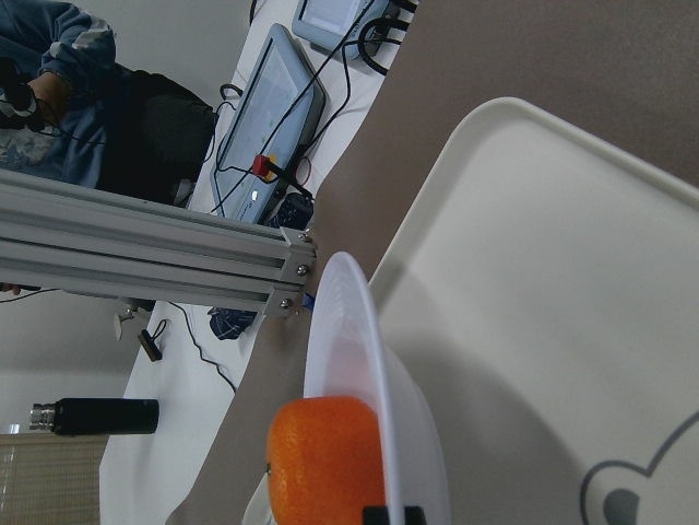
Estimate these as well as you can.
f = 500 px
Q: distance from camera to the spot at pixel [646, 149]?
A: 19.6cm.
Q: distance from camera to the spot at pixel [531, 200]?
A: 23.6cm.
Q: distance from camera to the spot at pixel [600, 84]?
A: 21.7cm.
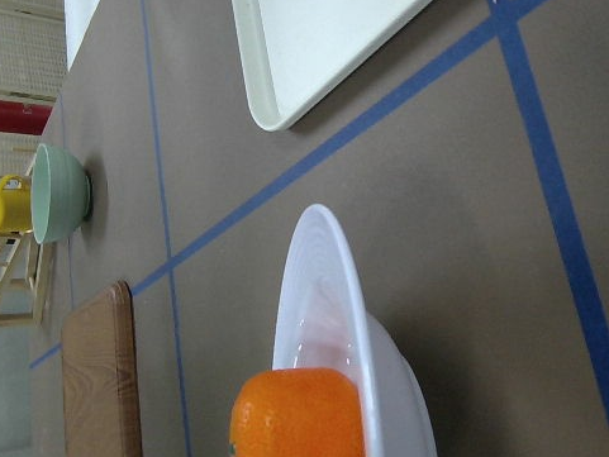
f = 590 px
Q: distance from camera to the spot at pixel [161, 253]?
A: 57.4cm.
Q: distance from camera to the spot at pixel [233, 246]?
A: 44.5cm.
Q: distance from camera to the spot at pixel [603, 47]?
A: 20.2cm.
